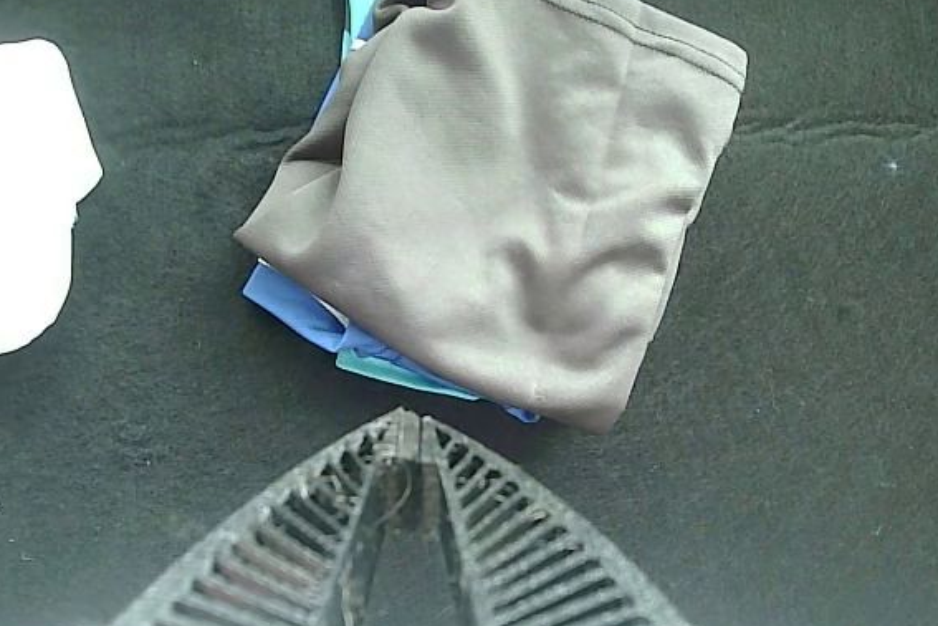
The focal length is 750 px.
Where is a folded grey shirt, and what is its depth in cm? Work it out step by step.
Location: (526, 216)
Edges: (341, 76), (678, 259)
Span in the image = √((678 - 341)² + (259 - 76)²) = 383 px
Physical span ≈ 15.2 cm
Depth = focal length × physical span / span in the image = 750 × 15.2 / 383 = 29.8 cm
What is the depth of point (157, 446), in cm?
29.4
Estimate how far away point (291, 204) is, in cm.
28.2
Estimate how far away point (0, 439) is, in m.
0.279
